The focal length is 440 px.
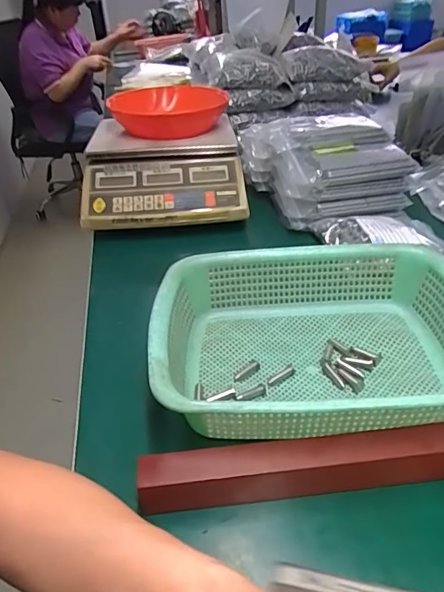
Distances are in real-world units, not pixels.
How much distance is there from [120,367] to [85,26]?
1639 mm

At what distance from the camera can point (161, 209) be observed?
2.159 ft

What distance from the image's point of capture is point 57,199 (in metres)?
2.313

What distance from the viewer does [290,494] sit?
13.21 inches

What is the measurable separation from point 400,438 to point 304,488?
83mm

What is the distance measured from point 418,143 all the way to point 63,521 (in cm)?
92.3

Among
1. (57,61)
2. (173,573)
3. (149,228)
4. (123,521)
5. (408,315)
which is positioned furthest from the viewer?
(57,61)

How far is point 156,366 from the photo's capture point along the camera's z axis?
0.348m

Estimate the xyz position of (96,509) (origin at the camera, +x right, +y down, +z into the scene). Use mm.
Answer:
(-82, 139, 284)

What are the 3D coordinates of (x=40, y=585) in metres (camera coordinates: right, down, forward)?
(-0.111, 0.177, 0.267)

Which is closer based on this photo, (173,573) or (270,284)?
(173,573)

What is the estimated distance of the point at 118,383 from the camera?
0.715 meters

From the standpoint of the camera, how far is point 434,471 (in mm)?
335

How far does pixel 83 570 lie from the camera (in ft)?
0.856

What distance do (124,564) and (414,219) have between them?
623 mm

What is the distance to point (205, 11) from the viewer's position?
1410 millimetres

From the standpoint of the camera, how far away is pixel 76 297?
1.876 m

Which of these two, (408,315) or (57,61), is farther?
(57,61)

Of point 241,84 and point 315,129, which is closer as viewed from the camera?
point 315,129

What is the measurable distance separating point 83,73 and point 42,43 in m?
0.184

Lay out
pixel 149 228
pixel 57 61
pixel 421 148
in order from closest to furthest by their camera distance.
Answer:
pixel 149 228, pixel 421 148, pixel 57 61

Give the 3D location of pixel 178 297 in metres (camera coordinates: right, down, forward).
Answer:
(-0.045, 0.002, 0.448)

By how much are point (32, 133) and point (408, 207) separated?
179.4 cm
